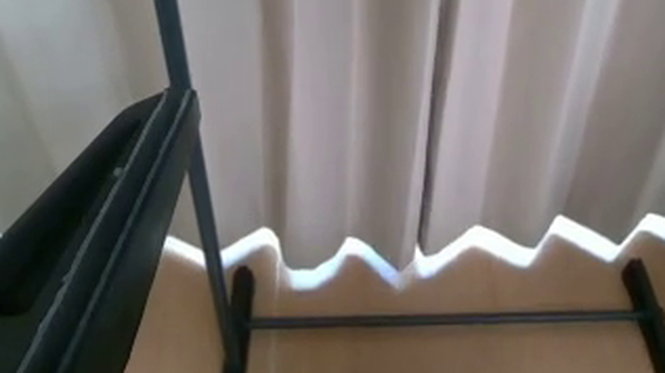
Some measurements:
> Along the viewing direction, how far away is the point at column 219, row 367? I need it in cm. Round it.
127 cm from the camera.
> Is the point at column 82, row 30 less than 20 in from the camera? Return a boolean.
false
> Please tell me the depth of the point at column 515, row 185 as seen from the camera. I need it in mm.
It's about 1289 mm away.
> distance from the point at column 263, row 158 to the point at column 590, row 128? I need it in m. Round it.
Straight line: 0.59 m.
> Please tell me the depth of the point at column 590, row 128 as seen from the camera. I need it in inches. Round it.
Roughly 48 in from the viewpoint.
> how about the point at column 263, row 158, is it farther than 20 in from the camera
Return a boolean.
true
